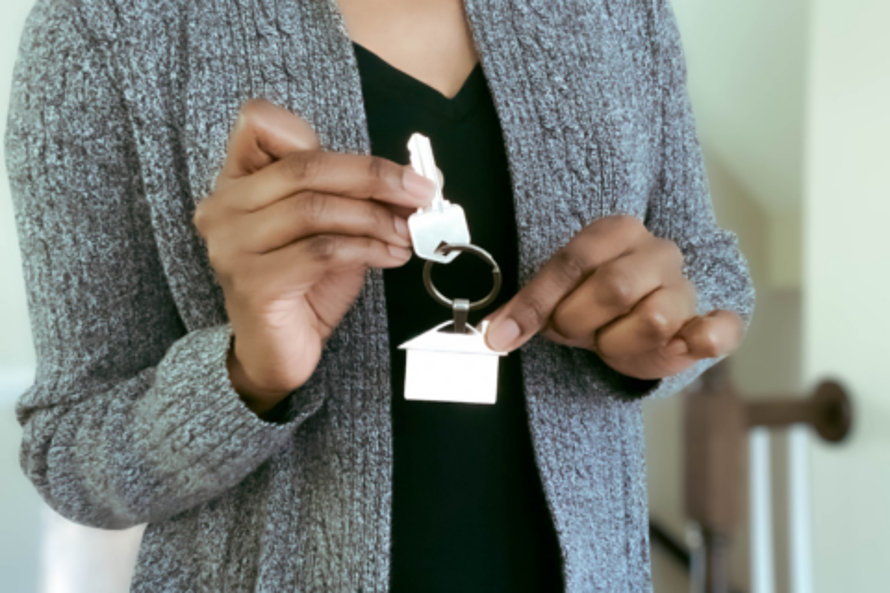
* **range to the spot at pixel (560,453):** 48.1 cm.
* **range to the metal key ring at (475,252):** 40.2 cm.
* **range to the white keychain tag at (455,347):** 40.4 cm.
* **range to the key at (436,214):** 38.4 cm.
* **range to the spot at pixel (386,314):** 47.2 cm.
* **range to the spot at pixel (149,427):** 45.7 cm.
